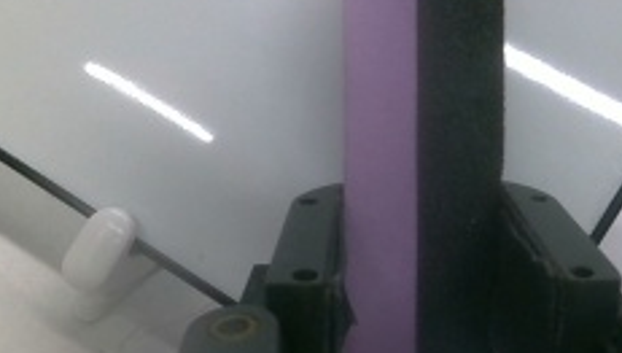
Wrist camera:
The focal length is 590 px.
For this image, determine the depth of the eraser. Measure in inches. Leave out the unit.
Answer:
3.5
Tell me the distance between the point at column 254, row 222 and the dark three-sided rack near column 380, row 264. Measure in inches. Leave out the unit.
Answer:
Not found.
